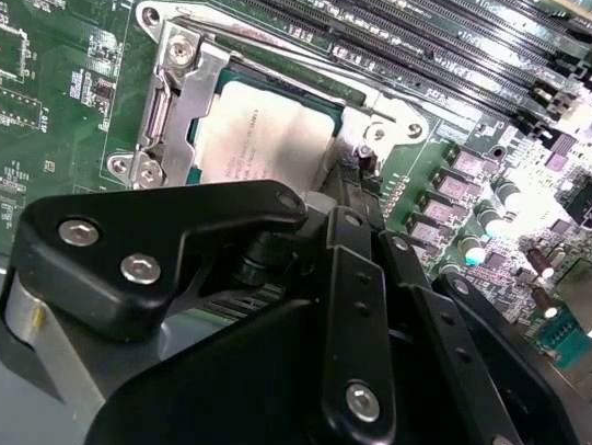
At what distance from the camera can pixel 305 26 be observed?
0.440 feet

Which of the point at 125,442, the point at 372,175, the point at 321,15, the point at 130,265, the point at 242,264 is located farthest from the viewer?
the point at 372,175

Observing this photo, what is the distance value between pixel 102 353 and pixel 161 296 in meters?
0.012

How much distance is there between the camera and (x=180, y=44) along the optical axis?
137mm

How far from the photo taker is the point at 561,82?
0.133 meters

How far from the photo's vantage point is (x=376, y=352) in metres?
0.073

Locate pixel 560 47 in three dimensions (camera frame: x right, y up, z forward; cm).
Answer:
(8.3, 5.5, 13.0)

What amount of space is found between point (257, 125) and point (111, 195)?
0.070 m

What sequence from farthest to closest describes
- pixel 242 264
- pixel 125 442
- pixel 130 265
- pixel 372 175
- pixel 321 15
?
1. pixel 372 175
2. pixel 321 15
3. pixel 242 264
4. pixel 130 265
5. pixel 125 442

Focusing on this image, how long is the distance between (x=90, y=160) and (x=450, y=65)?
13.3cm

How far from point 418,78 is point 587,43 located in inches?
1.99

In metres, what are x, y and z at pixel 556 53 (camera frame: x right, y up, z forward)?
(0.082, 0.053, 0.131)

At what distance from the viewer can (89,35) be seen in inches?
5.60

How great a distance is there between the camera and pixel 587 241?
0.169 metres

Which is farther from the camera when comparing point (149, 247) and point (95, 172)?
point (95, 172)

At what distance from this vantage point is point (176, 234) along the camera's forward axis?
8.4 cm

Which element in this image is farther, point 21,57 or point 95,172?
point 95,172

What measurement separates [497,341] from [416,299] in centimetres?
2.5

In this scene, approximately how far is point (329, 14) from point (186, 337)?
0.143 m

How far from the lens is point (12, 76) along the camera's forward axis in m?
0.151

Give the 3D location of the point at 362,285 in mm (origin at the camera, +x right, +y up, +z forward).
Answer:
(14, -13, 89)

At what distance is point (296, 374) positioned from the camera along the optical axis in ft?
0.234

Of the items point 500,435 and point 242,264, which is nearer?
point 500,435
